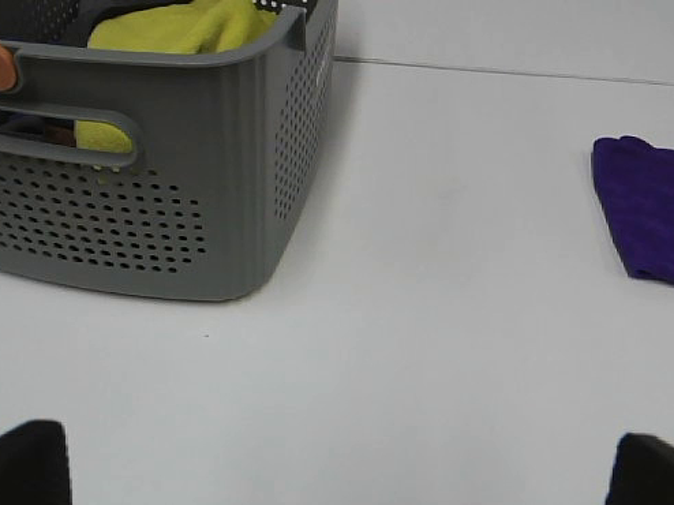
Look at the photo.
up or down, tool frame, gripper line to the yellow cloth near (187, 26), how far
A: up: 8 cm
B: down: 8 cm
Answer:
A: up: 8 cm
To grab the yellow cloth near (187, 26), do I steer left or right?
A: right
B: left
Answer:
B: left
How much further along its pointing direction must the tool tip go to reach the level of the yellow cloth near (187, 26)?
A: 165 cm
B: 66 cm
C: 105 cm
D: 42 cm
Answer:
D: 42 cm
